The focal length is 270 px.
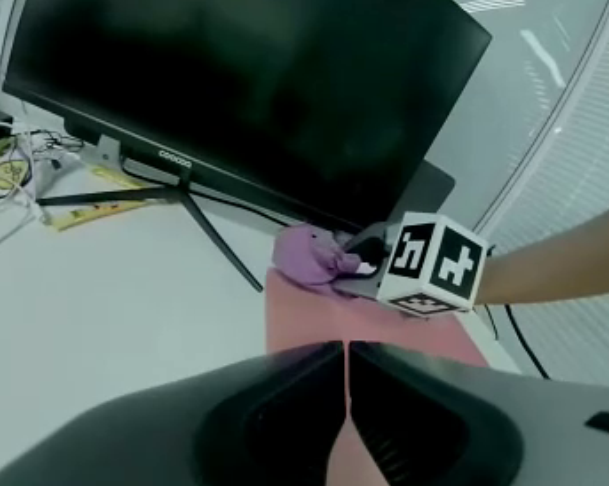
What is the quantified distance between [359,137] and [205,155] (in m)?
0.20

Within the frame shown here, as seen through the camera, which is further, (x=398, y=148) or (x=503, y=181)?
(x=503, y=181)

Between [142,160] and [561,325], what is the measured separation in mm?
948

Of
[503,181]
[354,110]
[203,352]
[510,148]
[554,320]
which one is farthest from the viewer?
[503,181]

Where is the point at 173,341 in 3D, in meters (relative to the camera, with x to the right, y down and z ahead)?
(-0.134, 0.101, 0.262)

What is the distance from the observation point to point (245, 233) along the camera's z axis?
474 mm

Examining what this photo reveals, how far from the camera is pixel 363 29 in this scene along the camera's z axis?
25.3 centimetres

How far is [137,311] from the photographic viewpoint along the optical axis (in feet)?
0.88

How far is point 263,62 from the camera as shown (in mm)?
270

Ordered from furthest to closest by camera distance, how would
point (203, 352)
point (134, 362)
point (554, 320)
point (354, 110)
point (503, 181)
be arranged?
1. point (503, 181)
2. point (554, 320)
3. point (354, 110)
4. point (203, 352)
5. point (134, 362)

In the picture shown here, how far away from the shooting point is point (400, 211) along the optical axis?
58.1 cm

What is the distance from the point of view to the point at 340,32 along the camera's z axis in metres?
0.26

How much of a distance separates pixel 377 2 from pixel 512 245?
2.300 ft

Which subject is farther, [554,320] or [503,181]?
[503,181]

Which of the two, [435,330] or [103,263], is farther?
[435,330]

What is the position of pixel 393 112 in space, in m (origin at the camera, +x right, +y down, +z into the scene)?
(0.114, -0.172, 0.311)

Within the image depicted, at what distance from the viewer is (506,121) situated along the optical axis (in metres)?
0.53

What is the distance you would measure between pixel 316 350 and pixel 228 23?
1.090 ft

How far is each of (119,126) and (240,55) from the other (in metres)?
0.18

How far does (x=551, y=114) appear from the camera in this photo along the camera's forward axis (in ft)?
1.67

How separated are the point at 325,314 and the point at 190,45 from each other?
0.40 metres

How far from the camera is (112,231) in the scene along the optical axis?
0.33 meters

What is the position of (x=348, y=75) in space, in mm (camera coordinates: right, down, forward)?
(49, -204, 283)
